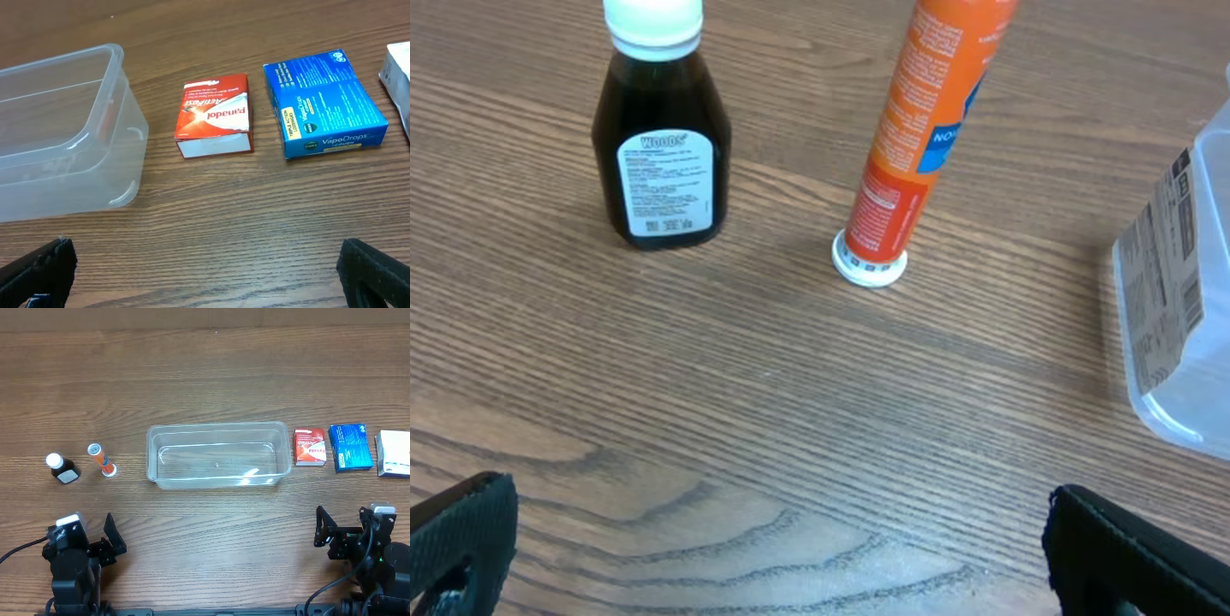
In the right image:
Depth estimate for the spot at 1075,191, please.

31.1cm

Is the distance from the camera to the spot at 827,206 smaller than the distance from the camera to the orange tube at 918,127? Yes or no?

no

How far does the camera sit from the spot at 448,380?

19.3cm

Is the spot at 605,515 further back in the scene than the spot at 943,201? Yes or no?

no

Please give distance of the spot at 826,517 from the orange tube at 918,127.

13.5cm

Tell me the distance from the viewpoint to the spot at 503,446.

18.5cm

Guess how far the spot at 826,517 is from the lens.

19.1cm

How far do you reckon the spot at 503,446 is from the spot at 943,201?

22.7cm

